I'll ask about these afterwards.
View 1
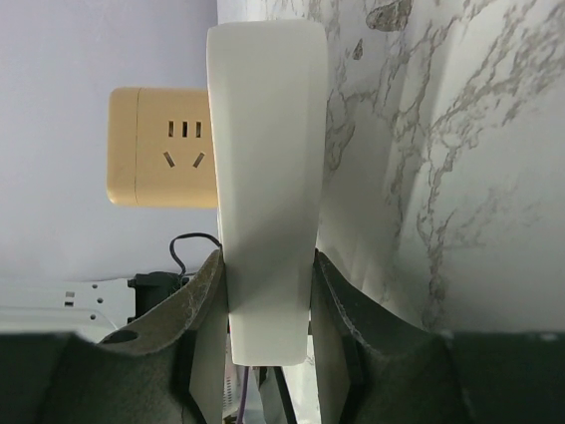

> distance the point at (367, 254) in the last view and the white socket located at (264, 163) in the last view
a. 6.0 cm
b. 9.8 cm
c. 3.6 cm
a
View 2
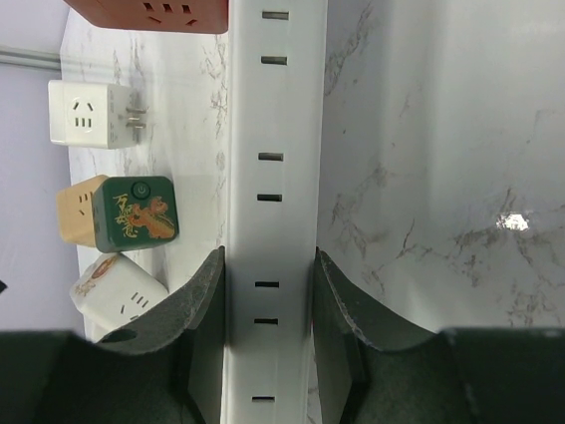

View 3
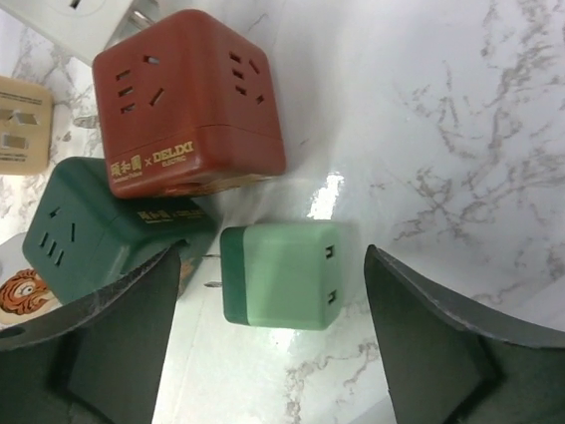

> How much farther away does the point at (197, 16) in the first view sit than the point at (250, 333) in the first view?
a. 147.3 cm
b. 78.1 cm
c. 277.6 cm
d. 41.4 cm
d
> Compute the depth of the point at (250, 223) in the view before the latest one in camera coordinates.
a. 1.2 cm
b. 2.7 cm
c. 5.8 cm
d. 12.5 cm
d
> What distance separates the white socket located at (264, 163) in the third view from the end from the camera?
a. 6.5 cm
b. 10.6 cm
b
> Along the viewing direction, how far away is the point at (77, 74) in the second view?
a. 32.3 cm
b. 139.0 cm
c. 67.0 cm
c
